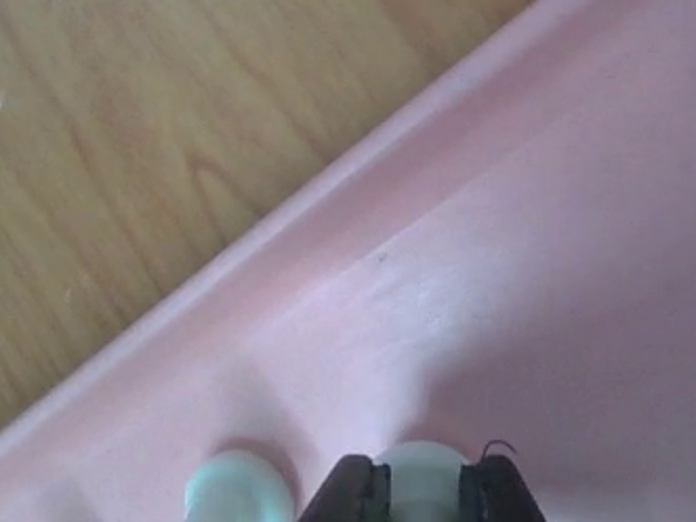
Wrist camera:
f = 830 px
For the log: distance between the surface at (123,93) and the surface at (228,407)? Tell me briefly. Roughly 1.8 in in a straight line.
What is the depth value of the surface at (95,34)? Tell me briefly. Somewhere near 4.6 in.
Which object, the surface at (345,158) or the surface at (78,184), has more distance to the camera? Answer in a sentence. The surface at (78,184) is more distant.
